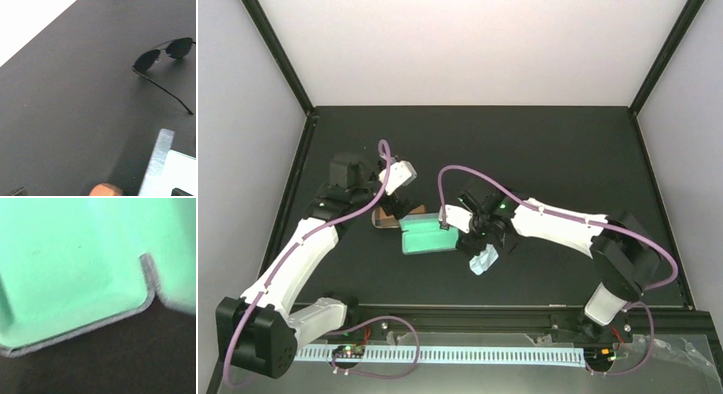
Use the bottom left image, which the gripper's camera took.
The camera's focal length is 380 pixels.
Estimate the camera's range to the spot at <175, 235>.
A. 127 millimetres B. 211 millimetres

A

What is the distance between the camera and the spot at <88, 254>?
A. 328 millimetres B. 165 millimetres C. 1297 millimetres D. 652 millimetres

B

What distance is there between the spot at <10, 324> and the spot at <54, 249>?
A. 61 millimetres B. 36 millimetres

B

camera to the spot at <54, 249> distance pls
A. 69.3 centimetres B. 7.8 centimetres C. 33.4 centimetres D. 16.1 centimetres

D

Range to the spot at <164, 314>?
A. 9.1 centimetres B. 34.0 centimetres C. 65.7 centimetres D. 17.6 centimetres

D

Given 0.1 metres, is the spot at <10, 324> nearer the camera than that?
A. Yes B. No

B

